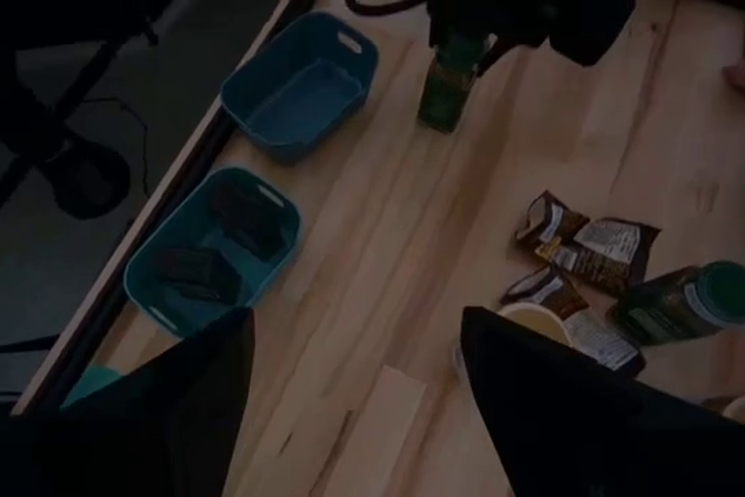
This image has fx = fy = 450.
> I need to center on the lid at (726, 280). Shift left or right?
right
> Is the green-lidded jar at (698, 301) located on the left relative to the gripper in this image? (Y/N)
N
> Does the TCP fall short of the teal bin at (189, 228) after 10cm along its heading? (Y/N)
Y
